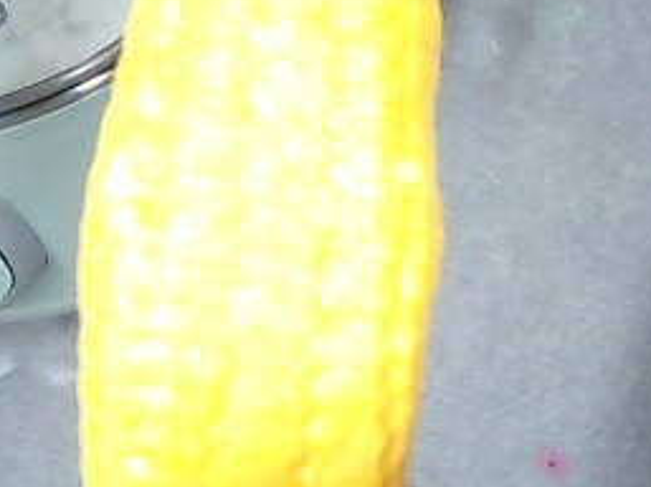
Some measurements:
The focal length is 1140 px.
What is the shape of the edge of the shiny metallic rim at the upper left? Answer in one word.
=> Curved
Which lies at a shorter distance from the camera: the surface at (609,145) or the yellow corn at (254,224)? Reply in plain English.
=> It looks like the yellow corn at (254,224) is nearer.
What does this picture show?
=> It shows a close-up of a yellow ear of corn over a grey surface, with part of a pale greenish object with a metallic rim at the left.
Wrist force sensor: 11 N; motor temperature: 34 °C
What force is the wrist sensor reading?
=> The wrist force sensor reads 11 N.
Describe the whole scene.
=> A bright yellow ear of corn fills much of the view, with its rows of kernels partly washed out by strong light. Behind it is a plain grey surface with a small pink spot near the lower right. On the left, part of a pale greenish object with a shiny metallic rim is visible.
Estimate, in the real 3D scene, the distance from the surface at (609,145) to the yellow corn at (254,224). Reply in plain English.
=> Just about 0.367 metres.
